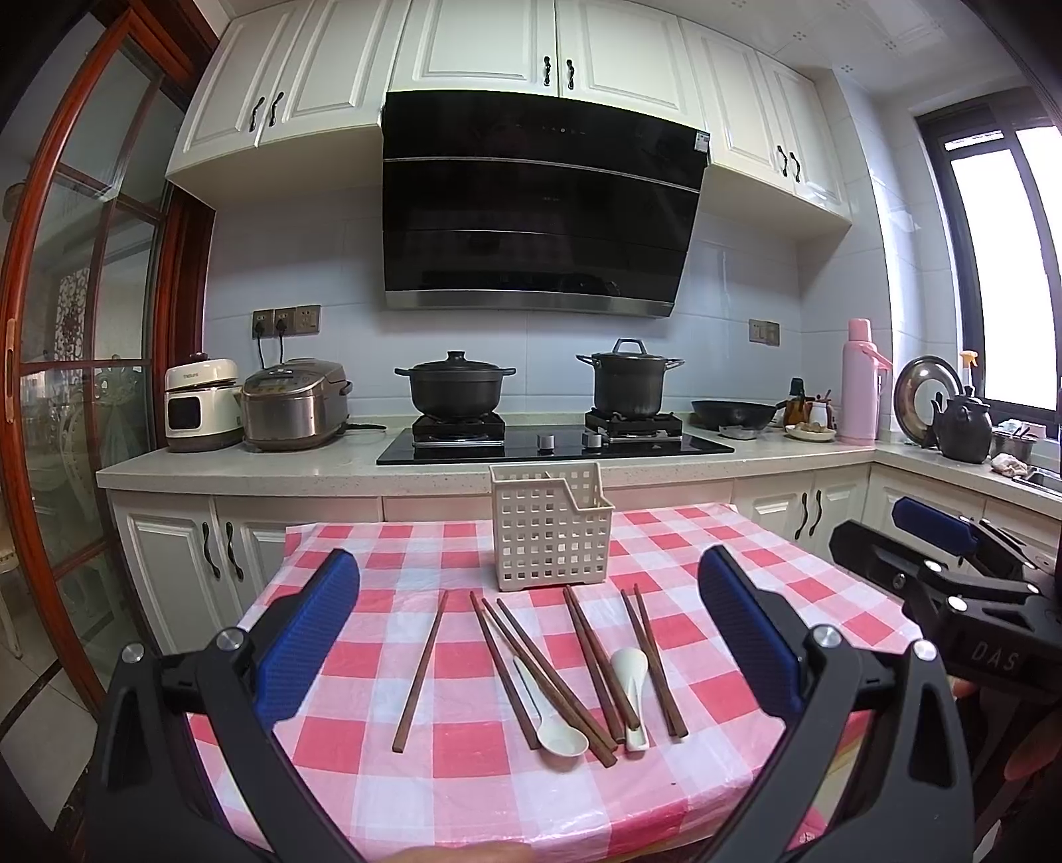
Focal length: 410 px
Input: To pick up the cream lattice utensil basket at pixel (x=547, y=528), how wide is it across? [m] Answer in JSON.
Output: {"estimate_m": 0.147}
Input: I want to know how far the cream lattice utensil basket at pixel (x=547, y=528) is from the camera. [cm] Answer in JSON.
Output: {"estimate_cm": 48.7}
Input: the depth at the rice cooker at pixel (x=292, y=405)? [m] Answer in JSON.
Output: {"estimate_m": 0.849}
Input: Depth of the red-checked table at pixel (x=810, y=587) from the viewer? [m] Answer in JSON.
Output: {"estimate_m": 0.442}
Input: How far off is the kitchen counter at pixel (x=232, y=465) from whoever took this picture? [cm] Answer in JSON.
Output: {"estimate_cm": 72.7}
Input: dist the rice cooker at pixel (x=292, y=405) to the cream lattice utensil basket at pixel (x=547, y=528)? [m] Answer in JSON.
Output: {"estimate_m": 0.707}
